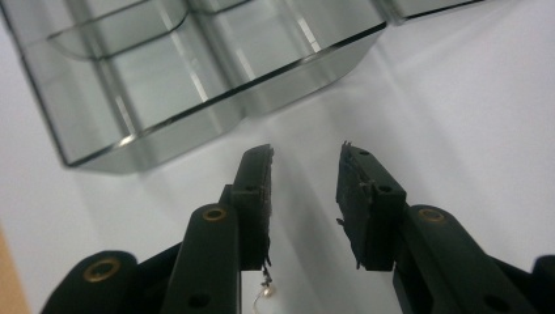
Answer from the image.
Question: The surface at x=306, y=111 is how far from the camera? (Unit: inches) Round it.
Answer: 6 in

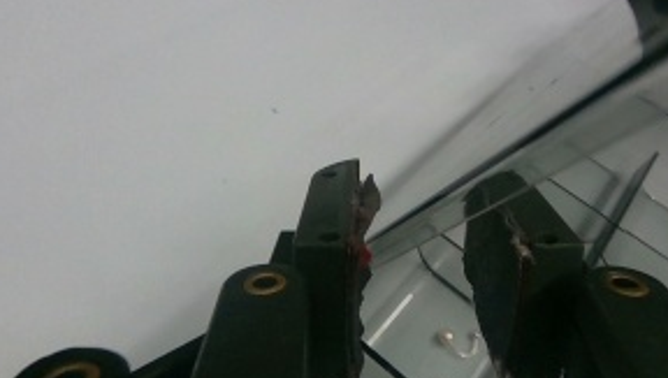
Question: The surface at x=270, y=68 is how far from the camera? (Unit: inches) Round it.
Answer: 11 in

